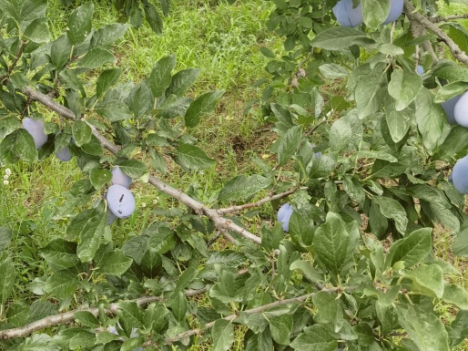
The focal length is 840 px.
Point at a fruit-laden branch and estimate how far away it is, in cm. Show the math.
Position in the image: (153, 180)
Endpoints: (23, 87), (260, 241)
Size in the image = √((260 - 23)² + (241 - 87)²) = 283 px
True size ≈ 31.3 cm
Distance from the camera = focal length · true size / size in the image = 840 · 31.3 / 283 = 92.9 cm
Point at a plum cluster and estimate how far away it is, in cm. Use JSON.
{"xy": [356, 14], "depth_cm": 84.7}
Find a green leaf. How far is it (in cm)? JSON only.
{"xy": [428, 339], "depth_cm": 64.9}
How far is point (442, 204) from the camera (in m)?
0.905
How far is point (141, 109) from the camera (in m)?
0.912
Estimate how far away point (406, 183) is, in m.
0.939
